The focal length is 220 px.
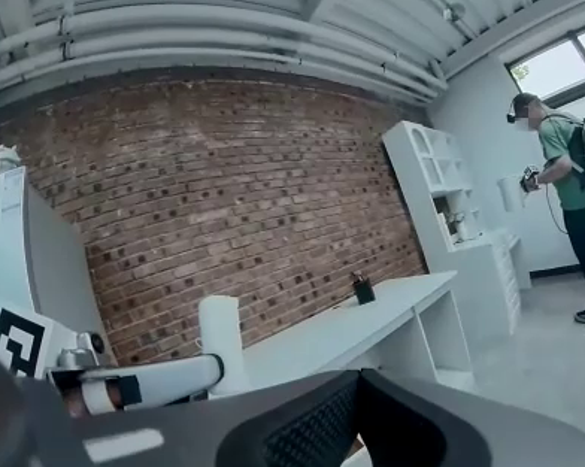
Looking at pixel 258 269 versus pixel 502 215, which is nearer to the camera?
pixel 258 269

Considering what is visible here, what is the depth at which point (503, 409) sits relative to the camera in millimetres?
40

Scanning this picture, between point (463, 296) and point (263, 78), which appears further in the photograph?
point (263, 78)

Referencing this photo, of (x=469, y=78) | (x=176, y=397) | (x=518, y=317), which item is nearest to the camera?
(x=176, y=397)

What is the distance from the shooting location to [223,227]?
1244 mm

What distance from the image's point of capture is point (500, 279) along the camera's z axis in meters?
1.082

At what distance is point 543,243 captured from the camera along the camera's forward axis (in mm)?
1409

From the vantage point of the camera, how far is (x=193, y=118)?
1336 millimetres

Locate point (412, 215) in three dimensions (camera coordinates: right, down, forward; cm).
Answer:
(98.2, -17.0, 170.0)

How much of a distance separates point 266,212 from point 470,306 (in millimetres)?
1622

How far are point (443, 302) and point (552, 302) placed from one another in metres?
1.334

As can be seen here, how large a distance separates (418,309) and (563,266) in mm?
2206

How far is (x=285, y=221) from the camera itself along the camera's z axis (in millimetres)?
1382

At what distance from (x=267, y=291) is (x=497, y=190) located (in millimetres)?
2574

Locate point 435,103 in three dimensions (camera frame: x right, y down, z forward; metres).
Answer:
(1.689, -1.750, 2.332)

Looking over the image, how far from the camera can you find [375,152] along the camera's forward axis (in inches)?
72.68

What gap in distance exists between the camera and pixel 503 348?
0.957 metres

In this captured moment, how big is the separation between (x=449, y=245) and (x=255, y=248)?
141.2 centimetres

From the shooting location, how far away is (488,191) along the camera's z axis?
6.299 ft

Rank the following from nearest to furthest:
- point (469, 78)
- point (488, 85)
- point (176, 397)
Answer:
point (176, 397), point (488, 85), point (469, 78)

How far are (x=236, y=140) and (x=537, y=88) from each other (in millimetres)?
3077

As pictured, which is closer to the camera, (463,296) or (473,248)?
(473,248)

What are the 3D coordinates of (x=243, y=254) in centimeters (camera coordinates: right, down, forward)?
(-26.0, 10.8, 124.5)
